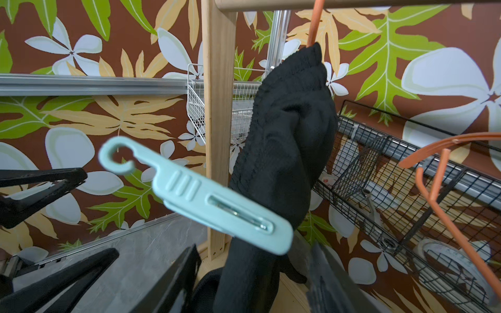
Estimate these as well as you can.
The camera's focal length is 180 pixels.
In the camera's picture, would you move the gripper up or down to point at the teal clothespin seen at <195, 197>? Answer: Up.
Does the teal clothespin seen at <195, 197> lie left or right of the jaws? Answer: Left.
